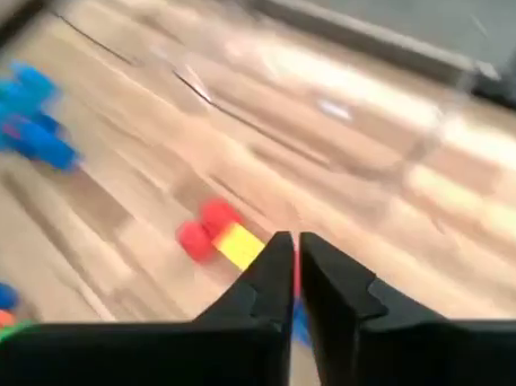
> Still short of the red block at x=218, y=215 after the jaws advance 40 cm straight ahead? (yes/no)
No.
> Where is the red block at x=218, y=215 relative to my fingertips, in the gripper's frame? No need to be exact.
Move 0.06 m left, 0.10 m down and 0.24 m forward.
